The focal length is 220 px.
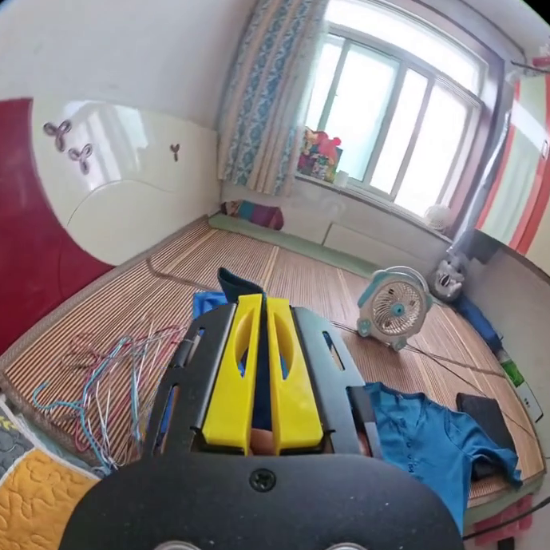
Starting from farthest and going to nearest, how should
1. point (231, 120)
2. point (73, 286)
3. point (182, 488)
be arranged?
point (231, 120) → point (73, 286) → point (182, 488)

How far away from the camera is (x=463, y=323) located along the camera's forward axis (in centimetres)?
147.8

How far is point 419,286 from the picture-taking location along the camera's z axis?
0.924m

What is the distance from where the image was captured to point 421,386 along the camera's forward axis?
78.2 cm

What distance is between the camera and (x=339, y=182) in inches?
74.84

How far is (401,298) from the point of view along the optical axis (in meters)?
0.949

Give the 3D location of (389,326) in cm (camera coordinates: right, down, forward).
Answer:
(54.8, 23.2, 97.9)

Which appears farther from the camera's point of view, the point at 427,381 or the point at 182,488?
the point at 427,381

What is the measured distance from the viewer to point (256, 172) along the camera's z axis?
71.37 inches

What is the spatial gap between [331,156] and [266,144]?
2.009 feet

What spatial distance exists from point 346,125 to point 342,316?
185.7 cm

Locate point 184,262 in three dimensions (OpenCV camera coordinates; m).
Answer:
(-0.476, -0.077, 1.144)

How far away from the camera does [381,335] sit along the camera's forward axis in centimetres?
98.8

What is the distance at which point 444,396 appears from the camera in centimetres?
75.1

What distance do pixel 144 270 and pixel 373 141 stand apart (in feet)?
7.338

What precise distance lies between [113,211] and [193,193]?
30.67 inches

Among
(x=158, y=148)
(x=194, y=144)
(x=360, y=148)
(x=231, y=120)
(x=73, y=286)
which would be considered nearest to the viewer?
(x=73, y=286)

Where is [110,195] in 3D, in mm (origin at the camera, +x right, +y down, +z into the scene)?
(-607, -324, 692)

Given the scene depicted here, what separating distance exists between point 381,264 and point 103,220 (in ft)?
6.990

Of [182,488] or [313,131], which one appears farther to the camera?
[313,131]

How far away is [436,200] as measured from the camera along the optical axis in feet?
6.762

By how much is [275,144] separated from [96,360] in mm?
1853
